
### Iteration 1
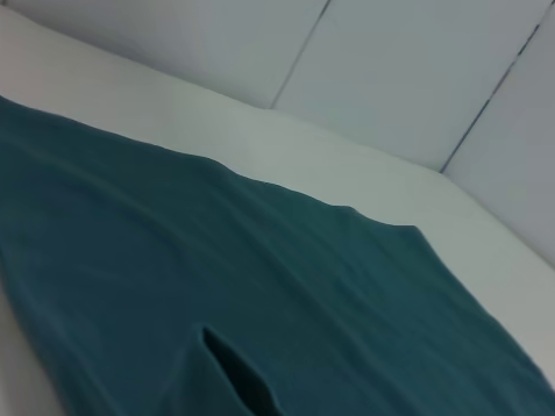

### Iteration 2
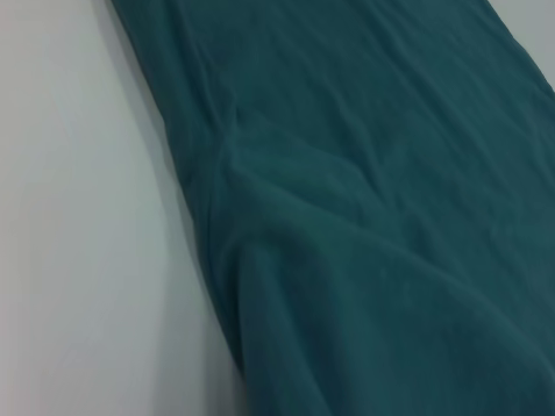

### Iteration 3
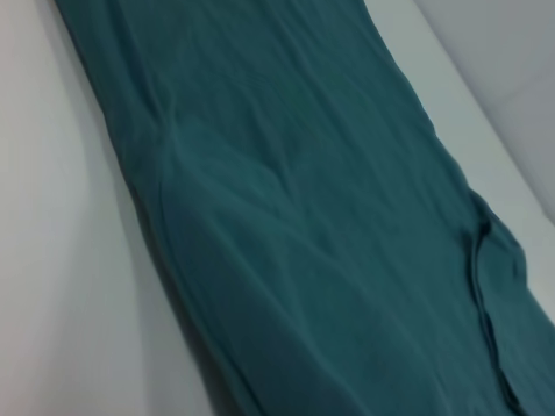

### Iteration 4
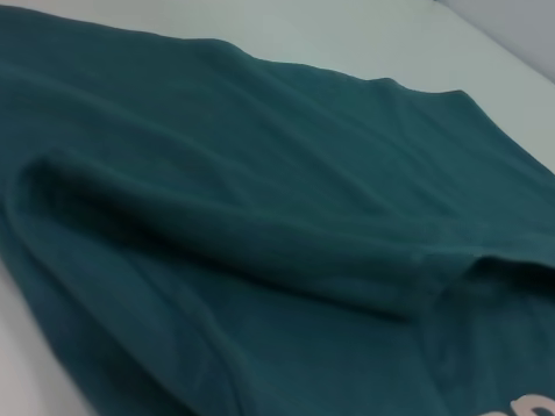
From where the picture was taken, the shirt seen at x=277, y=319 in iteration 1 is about 504 mm away.
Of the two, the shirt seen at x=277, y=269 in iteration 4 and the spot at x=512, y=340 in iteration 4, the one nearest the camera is the shirt seen at x=277, y=269 in iteration 4.
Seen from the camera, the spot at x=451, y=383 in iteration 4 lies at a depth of 321 mm.
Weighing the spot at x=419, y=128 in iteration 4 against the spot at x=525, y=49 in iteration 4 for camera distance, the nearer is the spot at x=419, y=128 in iteration 4.
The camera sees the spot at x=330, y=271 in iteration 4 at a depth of 328 mm.
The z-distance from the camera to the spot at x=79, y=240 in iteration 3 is 245 mm.
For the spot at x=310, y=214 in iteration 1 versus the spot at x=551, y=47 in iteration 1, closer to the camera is the spot at x=310, y=214 in iteration 1.
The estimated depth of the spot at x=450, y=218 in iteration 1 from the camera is 1018 mm.
